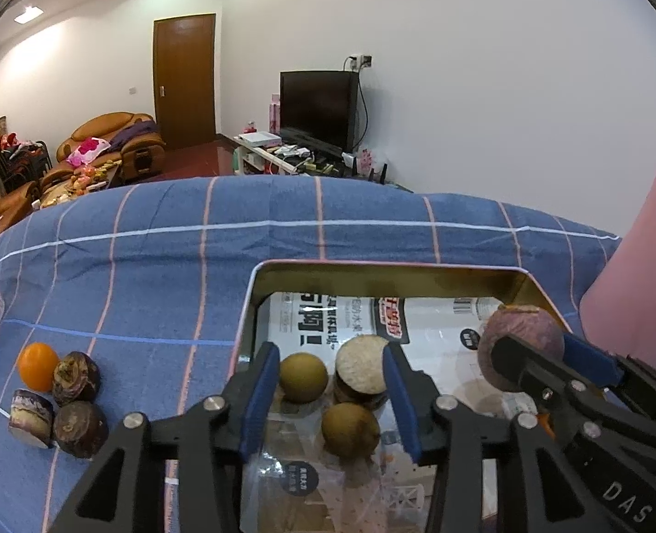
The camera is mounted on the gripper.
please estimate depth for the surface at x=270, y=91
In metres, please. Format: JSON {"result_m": 2.123}
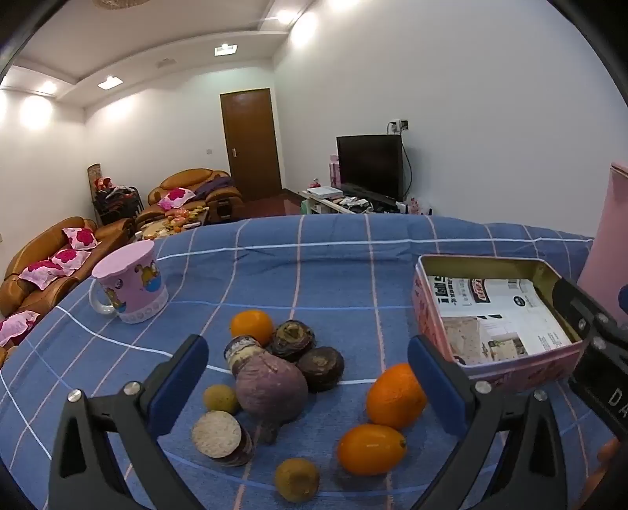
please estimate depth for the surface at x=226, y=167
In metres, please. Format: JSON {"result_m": 3.726}
